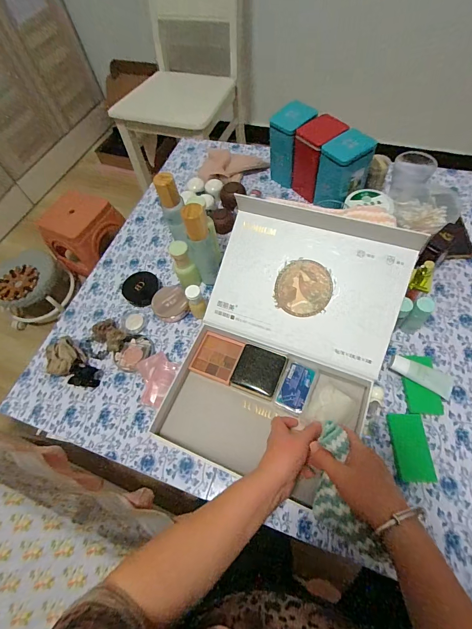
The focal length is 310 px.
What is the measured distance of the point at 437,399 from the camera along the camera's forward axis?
472 mm

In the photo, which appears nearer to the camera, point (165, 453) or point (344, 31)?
point (165, 453)

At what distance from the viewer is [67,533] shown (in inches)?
19.56

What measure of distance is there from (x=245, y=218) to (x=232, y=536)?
17.14 inches

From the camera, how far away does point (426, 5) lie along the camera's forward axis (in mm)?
1525

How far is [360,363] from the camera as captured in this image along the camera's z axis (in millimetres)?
466

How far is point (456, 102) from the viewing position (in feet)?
5.393

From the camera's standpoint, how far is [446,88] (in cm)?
166.0

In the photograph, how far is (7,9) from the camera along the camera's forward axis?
1.359 m

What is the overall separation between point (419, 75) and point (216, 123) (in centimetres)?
125.4

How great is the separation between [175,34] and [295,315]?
1.465 metres

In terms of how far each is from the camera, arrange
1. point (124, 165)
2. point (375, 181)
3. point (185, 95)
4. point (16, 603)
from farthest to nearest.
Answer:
point (124, 165), point (185, 95), point (375, 181), point (16, 603)

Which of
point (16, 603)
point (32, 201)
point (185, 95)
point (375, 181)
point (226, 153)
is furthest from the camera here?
point (32, 201)

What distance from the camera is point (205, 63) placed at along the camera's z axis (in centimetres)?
135.1

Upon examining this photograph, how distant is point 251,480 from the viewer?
0.359 metres

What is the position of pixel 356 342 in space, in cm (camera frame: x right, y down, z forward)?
(18.0, 4.2, 47.0)

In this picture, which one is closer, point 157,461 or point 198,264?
point 157,461

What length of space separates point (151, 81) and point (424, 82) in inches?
57.02

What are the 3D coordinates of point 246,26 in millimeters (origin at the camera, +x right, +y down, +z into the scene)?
(40, -1151, 1255)

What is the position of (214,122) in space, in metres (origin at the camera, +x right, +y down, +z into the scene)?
(-0.087, -0.772, 1.262)

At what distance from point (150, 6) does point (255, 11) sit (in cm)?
58.2

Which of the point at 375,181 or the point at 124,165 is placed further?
the point at 124,165

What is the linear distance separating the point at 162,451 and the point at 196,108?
4.119ft
